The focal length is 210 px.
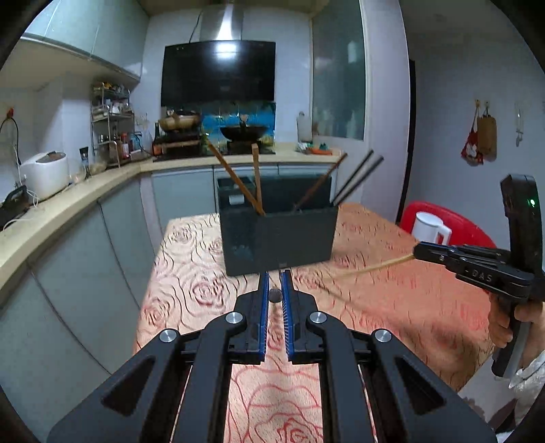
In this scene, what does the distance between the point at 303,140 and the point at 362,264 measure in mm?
1385

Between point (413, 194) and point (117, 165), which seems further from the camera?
point (413, 194)

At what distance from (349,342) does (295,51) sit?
6.362ft

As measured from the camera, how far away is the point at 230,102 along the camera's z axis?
4.577 feet

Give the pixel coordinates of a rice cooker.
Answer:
(44, 173)

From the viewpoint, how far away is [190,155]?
1.11 meters

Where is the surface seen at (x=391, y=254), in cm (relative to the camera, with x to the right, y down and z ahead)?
(27.9, 6.5, 42.9)

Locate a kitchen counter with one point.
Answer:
(68, 201)

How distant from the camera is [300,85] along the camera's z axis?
1434mm

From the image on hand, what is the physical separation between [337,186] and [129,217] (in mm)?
1208

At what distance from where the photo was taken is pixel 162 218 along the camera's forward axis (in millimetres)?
1135

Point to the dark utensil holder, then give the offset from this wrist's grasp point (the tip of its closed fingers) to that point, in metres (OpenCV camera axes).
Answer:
(278, 238), offset (0.011, -0.014, 0.223)

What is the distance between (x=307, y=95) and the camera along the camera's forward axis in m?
1.48

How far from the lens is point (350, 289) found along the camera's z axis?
33.4 cm

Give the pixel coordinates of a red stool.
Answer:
[453,218]

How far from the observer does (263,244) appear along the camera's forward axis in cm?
35.1

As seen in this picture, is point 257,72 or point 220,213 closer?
point 220,213

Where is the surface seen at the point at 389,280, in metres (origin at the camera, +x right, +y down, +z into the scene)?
(0.223, 0.104, 0.347)

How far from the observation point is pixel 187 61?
1.07 m

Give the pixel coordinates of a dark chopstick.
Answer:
(275, 294)

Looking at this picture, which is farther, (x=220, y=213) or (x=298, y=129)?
(x=298, y=129)

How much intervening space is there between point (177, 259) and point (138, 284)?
0.75m
